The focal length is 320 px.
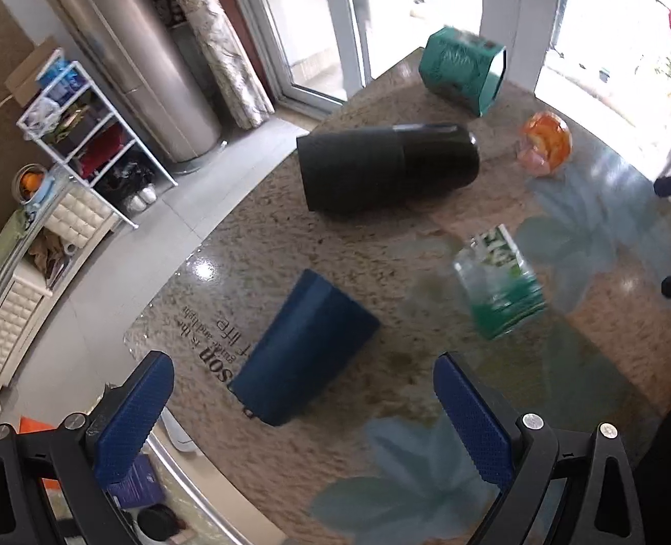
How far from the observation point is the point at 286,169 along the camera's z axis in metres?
0.367

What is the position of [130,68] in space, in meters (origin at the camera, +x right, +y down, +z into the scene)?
(-0.815, -0.835, 0.872)

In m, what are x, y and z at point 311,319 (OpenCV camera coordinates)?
(-0.017, 0.033, 0.220)

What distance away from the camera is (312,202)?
286mm

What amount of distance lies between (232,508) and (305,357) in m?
0.640

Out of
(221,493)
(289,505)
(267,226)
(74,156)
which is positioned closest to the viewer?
(289,505)

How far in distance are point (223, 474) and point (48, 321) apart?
1.834 metres

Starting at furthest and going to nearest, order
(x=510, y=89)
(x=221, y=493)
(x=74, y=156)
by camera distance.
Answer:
(x=74, y=156) → (x=221, y=493) → (x=510, y=89)

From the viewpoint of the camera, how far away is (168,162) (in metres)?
1.411

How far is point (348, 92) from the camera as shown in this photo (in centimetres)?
113.1

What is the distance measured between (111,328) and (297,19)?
71.50 inches

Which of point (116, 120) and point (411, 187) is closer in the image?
point (411, 187)

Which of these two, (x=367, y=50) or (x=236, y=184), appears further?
(x=236, y=184)

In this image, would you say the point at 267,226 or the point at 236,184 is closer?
the point at 267,226

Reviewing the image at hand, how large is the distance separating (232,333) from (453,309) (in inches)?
8.53

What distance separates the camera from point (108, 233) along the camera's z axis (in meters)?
1.377

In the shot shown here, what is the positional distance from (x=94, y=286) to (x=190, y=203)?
687 millimetres

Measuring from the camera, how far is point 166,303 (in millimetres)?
322

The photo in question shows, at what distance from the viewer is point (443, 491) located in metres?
0.218

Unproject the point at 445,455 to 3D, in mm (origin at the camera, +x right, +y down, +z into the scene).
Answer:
(100, 161, 231)

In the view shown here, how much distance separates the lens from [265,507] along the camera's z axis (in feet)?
0.752

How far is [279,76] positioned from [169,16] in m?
0.679

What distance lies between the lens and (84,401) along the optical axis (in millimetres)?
1045
